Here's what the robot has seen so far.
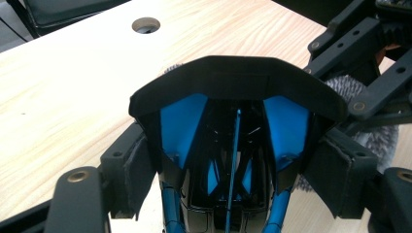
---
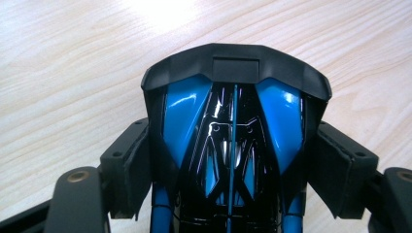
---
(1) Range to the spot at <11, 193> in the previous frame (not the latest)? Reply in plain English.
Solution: Along the camera's viewing axis, the spot at <11, 193> in the previous frame (not the latest) is 21 centimetres out.
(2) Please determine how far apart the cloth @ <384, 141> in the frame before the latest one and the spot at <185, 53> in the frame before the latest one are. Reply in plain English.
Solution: The estimated distance from the spot at <185, 53> in the frame before the latest one to the cloth @ <384, 141> in the frame before the latest one is 28 centimetres.
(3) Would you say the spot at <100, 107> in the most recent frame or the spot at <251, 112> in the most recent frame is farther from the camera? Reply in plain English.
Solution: Of the two, the spot at <100, 107> in the most recent frame and the spot at <251, 112> in the most recent frame, the farther is the spot at <100, 107> in the most recent frame.
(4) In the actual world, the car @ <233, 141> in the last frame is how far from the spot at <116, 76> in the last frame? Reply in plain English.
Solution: Measured point to point, the car @ <233, 141> in the last frame and the spot at <116, 76> in the last frame are 12 centimetres apart.
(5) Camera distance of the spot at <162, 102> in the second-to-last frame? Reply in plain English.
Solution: As far as I can tell, the spot at <162, 102> in the second-to-last frame is 7 centimetres from the camera.
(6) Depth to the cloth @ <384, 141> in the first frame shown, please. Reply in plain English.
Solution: From where the picture was taken, the cloth @ <384, 141> in the first frame shown is about 11 centimetres away.
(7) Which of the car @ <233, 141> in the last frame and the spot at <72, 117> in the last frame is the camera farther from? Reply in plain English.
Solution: Ranking the car @ <233, 141> in the last frame and the spot at <72, 117> in the last frame by depth, the farther comes out as the spot at <72, 117> in the last frame.
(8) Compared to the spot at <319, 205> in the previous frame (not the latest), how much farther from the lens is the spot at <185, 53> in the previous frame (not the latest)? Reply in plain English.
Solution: Relative to the spot at <319, 205> in the previous frame (not the latest), the spot at <185, 53> in the previous frame (not the latest) is further back by 11 centimetres.
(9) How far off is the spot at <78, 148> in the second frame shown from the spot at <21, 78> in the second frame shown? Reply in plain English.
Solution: Going straight from the spot at <21, 78> in the second frame shown to the spot at <78, 148> in the second frame shown covers 8 centimetres.
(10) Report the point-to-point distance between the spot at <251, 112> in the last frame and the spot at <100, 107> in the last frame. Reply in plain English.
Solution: The segment joining the spot at <251, 112> in the last frame and the spot at <100, 107> in the last frame has a length of 12 centimetres.
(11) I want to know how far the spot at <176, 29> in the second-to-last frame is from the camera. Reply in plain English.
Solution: The spot at <176, 29> in the second-to-last frame is at a depth of 37 centimetres.
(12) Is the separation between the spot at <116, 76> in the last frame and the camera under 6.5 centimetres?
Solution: No
